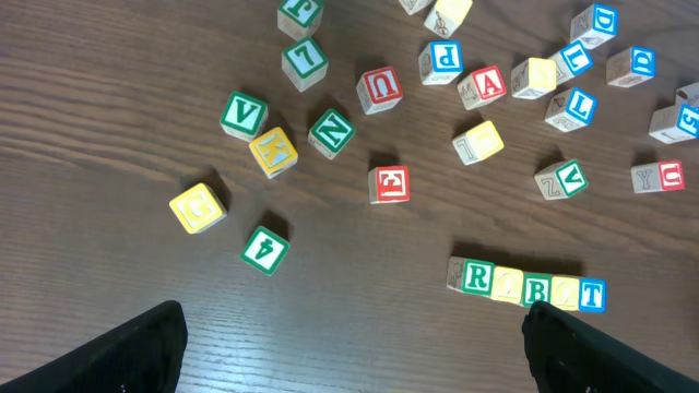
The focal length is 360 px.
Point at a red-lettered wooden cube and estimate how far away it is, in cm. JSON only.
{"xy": [379, 91], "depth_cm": 31.4}
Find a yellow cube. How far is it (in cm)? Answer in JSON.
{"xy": [198, 207], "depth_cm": 27.7}
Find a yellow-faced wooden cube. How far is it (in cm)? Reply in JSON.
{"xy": [508, 278], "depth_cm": 32.3}
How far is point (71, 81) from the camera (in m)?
0.296
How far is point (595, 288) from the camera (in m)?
0.339
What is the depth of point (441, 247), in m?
0.345
